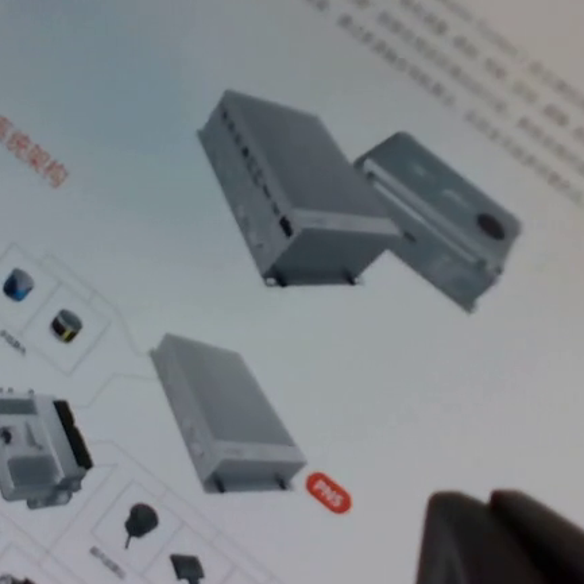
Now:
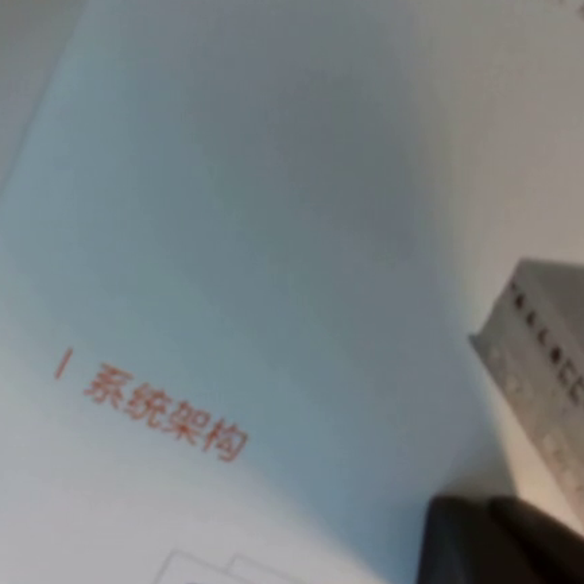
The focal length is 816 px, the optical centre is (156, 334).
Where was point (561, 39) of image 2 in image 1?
out of view
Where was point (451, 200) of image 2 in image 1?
out of view
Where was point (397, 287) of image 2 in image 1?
out of view
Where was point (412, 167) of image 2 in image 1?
out of view
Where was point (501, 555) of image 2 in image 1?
on the gripper
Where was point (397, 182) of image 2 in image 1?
out of view
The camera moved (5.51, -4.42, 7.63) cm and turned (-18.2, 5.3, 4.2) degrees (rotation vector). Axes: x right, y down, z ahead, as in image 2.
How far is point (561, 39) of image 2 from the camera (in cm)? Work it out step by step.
In image 1: out of view, so can't triangulate
Estimated depth ~ 10.1 cm
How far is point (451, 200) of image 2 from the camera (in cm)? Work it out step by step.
In image 1: out of view, so can't triangulate
Estimated depth ~ 10.7 cm
